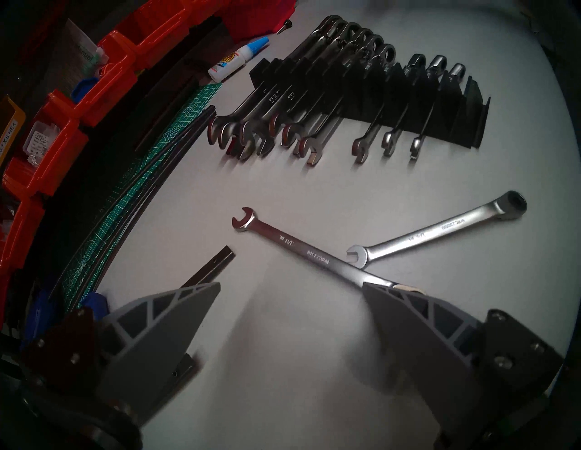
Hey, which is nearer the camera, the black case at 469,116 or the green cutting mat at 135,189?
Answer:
the black case
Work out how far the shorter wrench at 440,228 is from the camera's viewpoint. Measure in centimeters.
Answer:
about 12.9 cm
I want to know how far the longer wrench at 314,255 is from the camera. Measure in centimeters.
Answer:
about 14.6 cm
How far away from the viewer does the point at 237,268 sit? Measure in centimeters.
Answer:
about 17.3 cm
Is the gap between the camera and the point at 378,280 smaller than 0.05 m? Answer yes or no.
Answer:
no
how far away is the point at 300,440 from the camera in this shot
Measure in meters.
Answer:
about 0.110 m
